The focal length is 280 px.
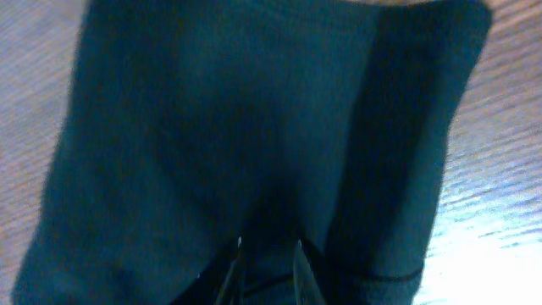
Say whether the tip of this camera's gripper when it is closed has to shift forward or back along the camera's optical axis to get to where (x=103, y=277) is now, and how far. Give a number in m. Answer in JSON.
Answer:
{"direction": "forward", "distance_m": 0.024}

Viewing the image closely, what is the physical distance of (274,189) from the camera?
3.85 inches

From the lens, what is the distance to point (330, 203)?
9.5 cm

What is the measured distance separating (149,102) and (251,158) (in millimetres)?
45

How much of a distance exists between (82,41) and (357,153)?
4.46 inches

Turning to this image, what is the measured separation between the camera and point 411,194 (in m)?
0.090

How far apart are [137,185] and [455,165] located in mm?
116

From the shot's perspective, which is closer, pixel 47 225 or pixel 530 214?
pixel 530 214

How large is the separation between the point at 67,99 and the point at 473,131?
6.03 inches

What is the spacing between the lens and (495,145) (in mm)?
86

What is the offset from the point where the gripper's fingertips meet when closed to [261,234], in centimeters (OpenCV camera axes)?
(-0.2, -0.4, 0.6)

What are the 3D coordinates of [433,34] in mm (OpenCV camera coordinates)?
(50, -35, 82)

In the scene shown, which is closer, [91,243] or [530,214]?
[530,214]

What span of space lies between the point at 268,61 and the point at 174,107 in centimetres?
3.9

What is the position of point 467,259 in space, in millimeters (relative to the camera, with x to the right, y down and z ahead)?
(67, 36, 91)

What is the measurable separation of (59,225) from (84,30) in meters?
0.085

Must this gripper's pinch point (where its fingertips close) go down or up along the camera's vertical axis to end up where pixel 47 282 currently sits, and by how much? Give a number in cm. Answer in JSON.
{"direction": "down", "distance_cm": 2.6}

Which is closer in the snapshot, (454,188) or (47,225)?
(454,188)

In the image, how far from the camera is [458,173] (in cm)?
8.9

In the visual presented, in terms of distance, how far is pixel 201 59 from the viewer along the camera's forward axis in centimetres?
9.7

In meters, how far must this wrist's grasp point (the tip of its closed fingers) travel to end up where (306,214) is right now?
0.019

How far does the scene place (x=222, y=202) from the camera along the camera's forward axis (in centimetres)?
10.3

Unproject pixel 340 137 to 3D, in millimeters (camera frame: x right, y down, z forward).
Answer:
(24, -5, 90)

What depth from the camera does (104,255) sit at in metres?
0.117

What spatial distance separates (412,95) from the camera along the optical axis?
0.085 metres
